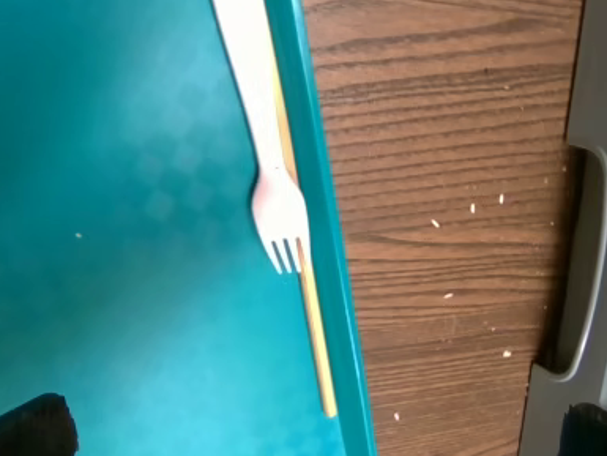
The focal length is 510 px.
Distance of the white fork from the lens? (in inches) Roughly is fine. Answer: around 10 inches
